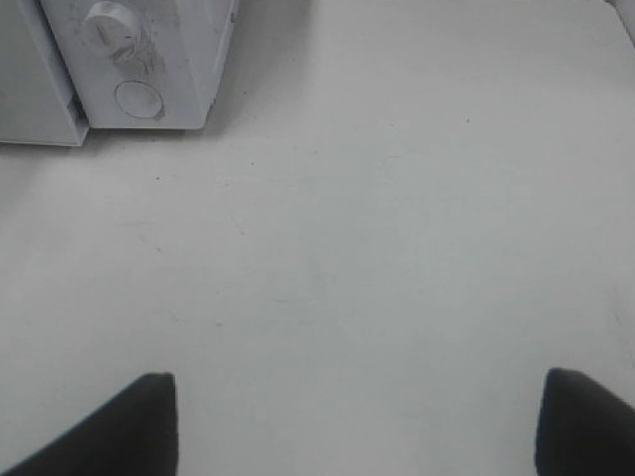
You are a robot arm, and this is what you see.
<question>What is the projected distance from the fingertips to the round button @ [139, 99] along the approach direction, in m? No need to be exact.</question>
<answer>It's 0.41 metres.</answer>
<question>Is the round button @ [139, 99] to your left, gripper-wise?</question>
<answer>yes</answer>
